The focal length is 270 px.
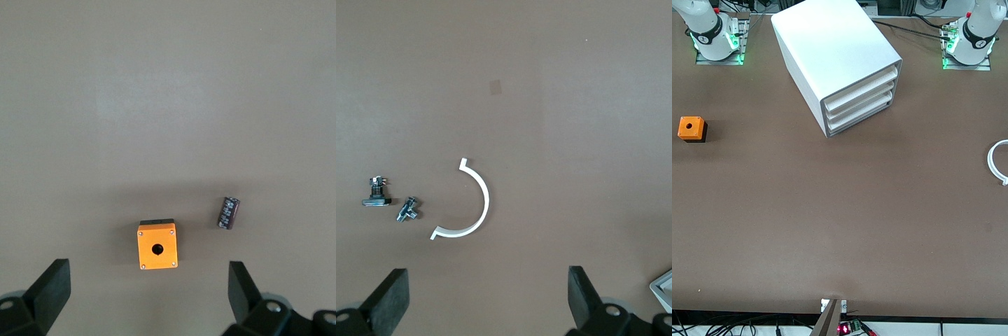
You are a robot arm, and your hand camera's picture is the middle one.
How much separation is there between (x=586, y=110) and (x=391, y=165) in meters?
0.438

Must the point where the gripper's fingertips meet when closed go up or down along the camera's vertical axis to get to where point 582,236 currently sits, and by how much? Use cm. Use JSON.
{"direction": "down", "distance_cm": 8.9}

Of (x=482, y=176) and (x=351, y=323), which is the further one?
(x=482, y=176)

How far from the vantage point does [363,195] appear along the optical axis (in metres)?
0.600

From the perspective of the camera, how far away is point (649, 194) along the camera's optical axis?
59.0 cm

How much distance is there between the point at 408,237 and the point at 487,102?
13.62 inches

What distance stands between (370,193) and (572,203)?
447mm

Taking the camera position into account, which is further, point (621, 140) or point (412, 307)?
point (412, 307)

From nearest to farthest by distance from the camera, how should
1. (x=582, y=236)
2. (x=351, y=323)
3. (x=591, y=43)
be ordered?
(x=351, y=323)
(x=591, y=43)
(x=582, y=236)

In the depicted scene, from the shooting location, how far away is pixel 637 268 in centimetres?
60.7

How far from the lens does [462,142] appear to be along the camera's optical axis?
1.922ft

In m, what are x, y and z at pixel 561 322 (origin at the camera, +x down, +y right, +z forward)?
(0.360, 0.133, 0.623)

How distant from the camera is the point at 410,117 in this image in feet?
1.912

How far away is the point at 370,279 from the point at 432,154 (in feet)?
1.063

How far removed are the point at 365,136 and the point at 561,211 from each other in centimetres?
45.6

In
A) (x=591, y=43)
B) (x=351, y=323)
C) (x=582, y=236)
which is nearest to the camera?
(x=351, y=323)

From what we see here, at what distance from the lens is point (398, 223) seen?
604 mm

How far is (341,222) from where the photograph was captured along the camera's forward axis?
0.606 metres

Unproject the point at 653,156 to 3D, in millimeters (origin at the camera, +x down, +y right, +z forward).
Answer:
(-25, 324, 582)

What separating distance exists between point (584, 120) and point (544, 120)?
0.275ft

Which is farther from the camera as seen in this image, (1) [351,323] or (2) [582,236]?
(2) [582,236]

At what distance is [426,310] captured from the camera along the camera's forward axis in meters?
0.624

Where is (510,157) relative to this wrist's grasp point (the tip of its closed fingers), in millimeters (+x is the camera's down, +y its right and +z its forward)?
(-87, 23, 424)

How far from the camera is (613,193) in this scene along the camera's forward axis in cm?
59.2

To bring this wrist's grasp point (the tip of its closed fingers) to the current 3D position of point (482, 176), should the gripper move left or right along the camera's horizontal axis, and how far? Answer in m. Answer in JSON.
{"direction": "left", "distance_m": 0.039}

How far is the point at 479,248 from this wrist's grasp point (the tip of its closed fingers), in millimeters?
462

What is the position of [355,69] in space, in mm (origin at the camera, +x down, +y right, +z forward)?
(-210, -315, 575)
